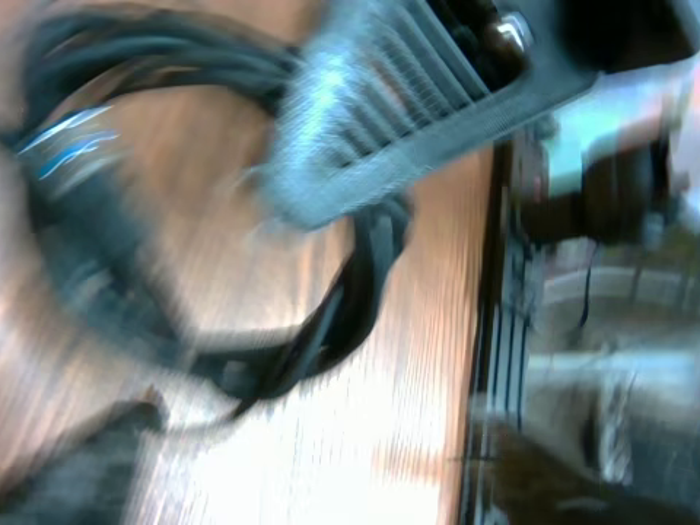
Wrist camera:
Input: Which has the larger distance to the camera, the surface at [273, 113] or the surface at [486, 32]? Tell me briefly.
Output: The surface at [273, 113], by depth.
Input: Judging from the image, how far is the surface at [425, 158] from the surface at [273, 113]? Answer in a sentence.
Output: That's roughly 10.3 in.
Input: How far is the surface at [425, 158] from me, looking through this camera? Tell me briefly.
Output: Approximately 4.2 in.
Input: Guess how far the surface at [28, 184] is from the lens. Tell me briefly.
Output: Somewhere near 9.2 in.
